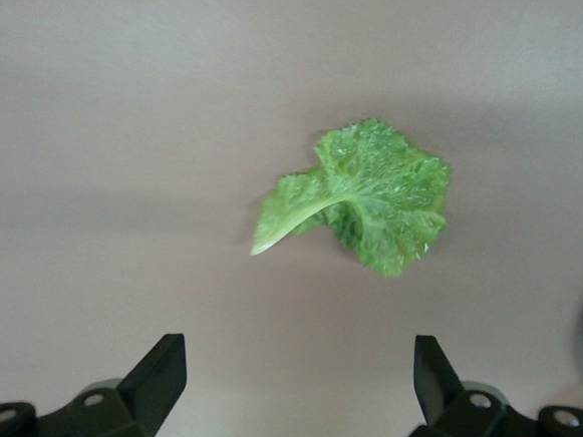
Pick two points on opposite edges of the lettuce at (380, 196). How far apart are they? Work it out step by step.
Physical size ~ 14.1 cm
Edges: (279, 180), (443, 207)
Apparent size = sqrt((443 - 279)**2 + (207 - 180)**2) = 166 px
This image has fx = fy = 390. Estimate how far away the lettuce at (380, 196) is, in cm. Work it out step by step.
Distance from the camera = focal length * physical size / apparent size = 390 * 14.1 / 166 = 33.1 cm
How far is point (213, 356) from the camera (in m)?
0.38
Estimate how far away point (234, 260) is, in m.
0.35
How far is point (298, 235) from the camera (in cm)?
34.6
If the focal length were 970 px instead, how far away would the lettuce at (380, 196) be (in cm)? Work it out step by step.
Distance from the camera = focal length * physical size / apparent size = 970 * 14.1 / 166 = 82.4 cm
